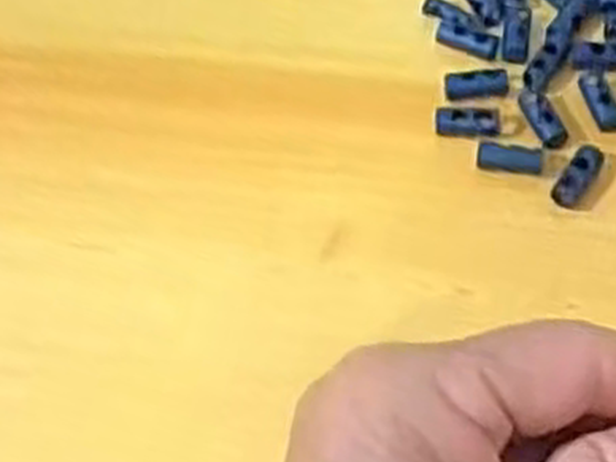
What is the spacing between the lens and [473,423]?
0.700 feet

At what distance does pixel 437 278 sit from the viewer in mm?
296

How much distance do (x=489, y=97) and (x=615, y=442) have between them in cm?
12.8

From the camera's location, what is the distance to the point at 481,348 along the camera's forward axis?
0.22m

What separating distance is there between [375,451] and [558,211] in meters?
0.12

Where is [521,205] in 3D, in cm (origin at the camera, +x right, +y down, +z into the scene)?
(5.7, -0.7, 30.7)

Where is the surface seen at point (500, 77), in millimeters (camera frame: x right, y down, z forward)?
(55, -44, 328)

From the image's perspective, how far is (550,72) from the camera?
1.070ft

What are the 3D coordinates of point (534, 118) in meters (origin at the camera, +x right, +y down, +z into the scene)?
(0.063, -0.031, 0.319)

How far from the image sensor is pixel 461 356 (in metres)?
0.22

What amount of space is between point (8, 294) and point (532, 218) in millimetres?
138

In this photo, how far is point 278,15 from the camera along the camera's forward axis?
0.37 meters

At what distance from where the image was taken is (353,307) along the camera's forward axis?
0.29 metres

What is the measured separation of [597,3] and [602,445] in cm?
15.9

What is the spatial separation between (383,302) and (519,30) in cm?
9.7

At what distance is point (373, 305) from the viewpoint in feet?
0.96

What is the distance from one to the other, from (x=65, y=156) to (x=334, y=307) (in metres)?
0.10

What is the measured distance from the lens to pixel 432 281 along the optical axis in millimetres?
296
